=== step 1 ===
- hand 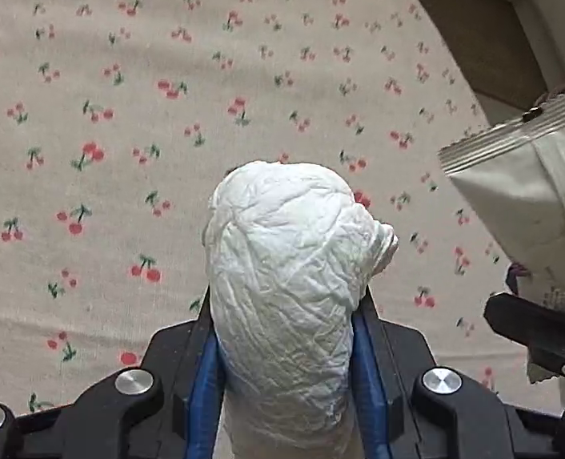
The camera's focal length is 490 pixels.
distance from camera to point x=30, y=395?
approximately 18.0 centimetres

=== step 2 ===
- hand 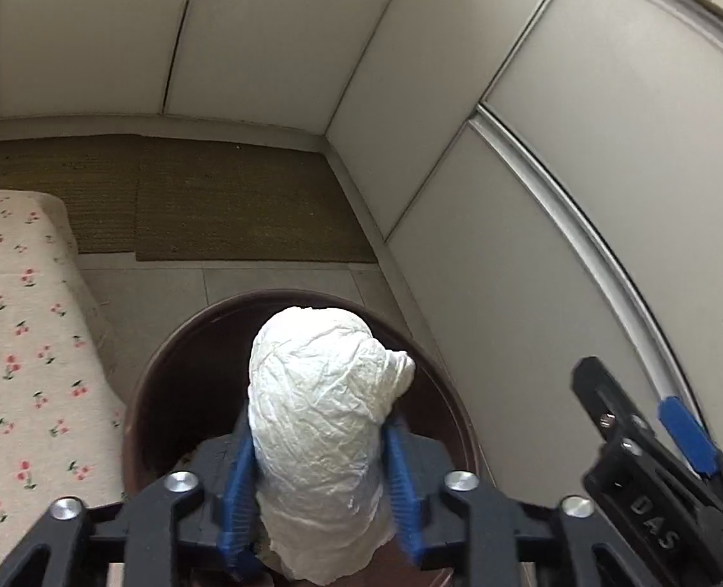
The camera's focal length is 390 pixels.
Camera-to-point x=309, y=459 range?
approximately 8.6 centimetres

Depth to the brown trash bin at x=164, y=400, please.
approximately 23.2 centimetres

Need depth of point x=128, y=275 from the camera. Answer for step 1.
approximately 21.9 centimetres

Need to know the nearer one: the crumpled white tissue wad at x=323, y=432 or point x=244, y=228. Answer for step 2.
the crumpled white tissue wad at x=323, y=432

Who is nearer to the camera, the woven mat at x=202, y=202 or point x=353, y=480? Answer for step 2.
point x=353, y=480

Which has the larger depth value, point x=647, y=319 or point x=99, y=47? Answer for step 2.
point x=99, y=47

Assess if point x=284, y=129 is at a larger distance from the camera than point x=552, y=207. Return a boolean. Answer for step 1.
true

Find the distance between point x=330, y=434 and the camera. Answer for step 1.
approximately 9.6 centimetres

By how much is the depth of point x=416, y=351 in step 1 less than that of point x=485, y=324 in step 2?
45.1 centimetres

